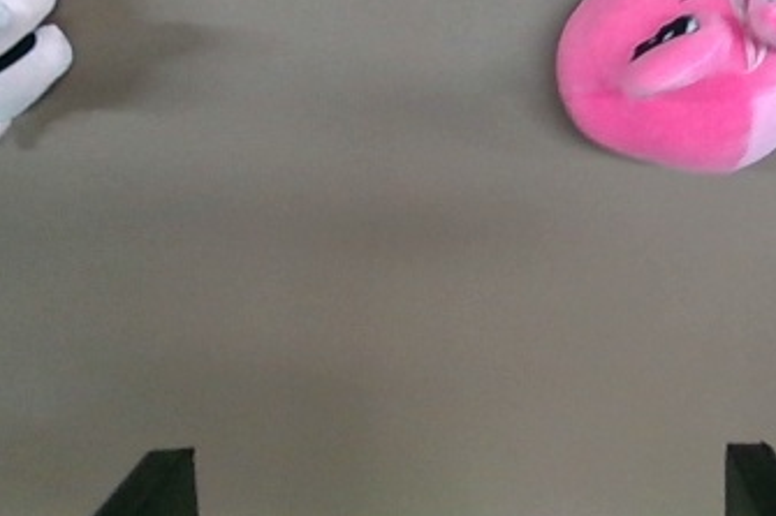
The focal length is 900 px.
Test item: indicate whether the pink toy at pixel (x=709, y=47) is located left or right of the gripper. My answer: right.
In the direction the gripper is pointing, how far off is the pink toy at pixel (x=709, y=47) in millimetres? 334 millimetres forward.
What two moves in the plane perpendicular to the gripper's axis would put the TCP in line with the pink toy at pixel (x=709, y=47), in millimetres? Go 116 millimetres right and 68 millimetres up.
